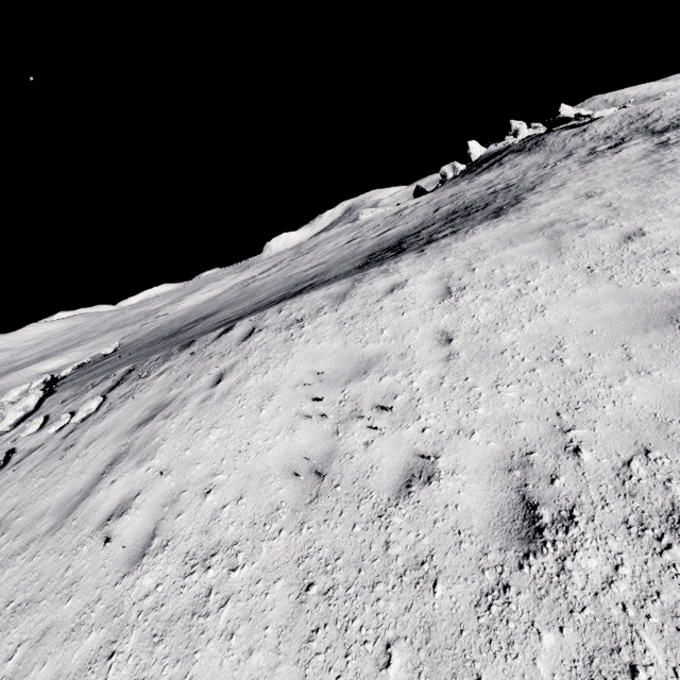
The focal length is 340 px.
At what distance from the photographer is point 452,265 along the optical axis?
7117 millimetres

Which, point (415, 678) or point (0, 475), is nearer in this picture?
point (415, 678)

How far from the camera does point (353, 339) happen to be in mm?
5980

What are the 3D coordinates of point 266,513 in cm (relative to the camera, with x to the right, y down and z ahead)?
(-83, 195, 382)

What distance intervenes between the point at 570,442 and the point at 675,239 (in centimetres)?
460

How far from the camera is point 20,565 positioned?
4.68 meters

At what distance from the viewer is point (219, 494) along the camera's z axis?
13.8ft

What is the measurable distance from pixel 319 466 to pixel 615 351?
147 inches

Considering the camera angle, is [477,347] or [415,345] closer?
[477,347]

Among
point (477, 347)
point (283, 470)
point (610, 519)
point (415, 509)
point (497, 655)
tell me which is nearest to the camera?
point (497, 655)

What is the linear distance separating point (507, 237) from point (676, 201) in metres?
3.04

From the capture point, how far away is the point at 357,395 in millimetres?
4852

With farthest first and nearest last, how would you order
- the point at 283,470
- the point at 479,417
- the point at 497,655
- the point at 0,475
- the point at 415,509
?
the point at 0,475
the point at 283,470
the point at 479,417
the point at 415,509
the point at 497,655

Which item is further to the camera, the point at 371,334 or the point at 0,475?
the point at 0,475

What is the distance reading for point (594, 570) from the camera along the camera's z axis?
2.44m

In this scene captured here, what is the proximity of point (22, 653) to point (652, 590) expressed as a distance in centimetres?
579

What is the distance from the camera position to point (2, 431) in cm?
908

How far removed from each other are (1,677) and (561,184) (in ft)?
52.2

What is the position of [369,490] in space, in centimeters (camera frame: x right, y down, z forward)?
(31, 160, 362)

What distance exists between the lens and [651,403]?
3287 millimetres

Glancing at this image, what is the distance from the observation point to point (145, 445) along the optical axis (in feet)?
18.6

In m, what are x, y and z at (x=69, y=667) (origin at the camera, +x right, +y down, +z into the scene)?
(-2.57, 3.11, 3.23)

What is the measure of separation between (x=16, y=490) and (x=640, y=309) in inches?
425
